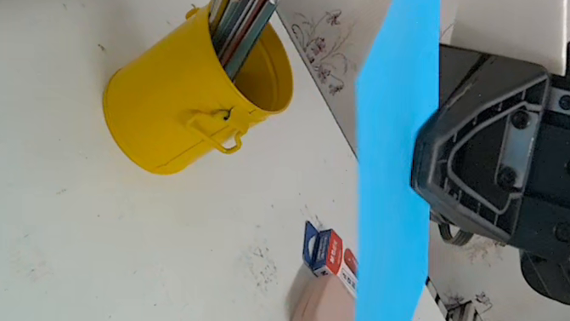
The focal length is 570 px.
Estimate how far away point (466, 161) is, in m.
0.228
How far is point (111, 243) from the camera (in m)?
0.395
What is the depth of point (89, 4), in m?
0.473
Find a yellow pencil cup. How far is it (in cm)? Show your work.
Location: (176, 111)
Opposite edges: (125, 153), (274, 31)
Apparent span = sqrt((274 - 125)^2 + (153 - 31)^2) = 193 px
Actual span ≈ 14.4 cm
Depth = focal length * actual span / apparent span = 570 * 14.4 / 193 = 42.5 cm
